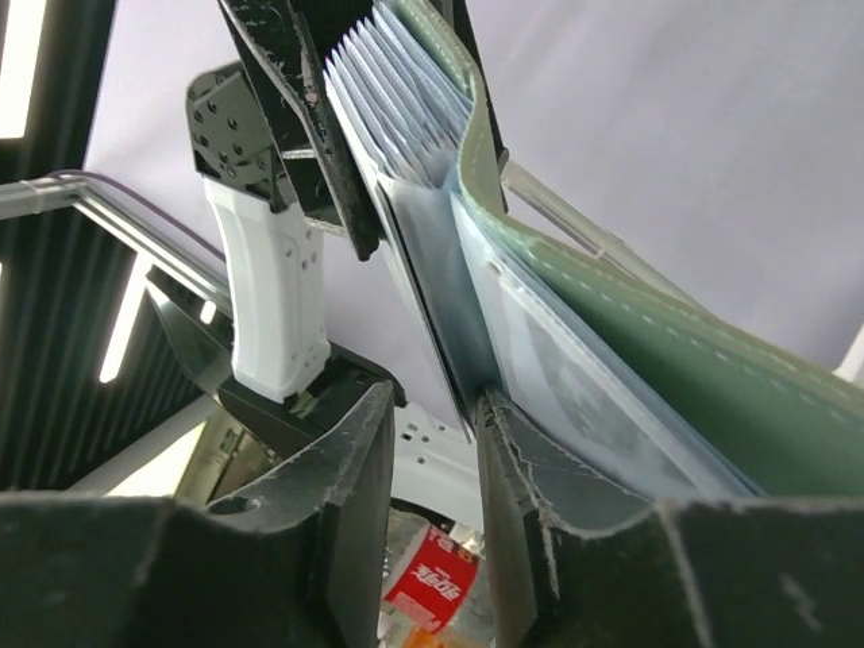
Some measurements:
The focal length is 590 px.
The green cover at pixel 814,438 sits 8.3 cm from the gripper's fingertips.
